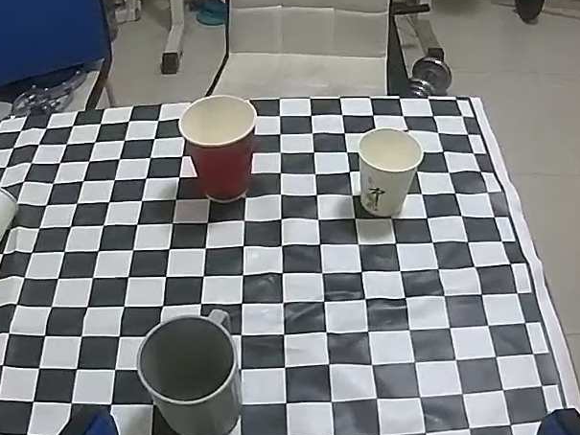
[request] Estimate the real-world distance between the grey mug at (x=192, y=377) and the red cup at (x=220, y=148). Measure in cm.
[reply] Looks like 25.9 centimeters.
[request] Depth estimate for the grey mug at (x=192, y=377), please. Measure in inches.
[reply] I'd estimate 21.3 inches.
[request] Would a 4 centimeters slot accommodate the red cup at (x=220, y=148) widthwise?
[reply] No.
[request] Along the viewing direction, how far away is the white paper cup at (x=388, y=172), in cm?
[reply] It's roughly 66.8 centimeters from the lens.
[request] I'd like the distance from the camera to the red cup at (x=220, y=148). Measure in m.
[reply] That's 0.653 meters.
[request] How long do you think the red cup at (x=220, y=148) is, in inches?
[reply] close to 5.1 inches
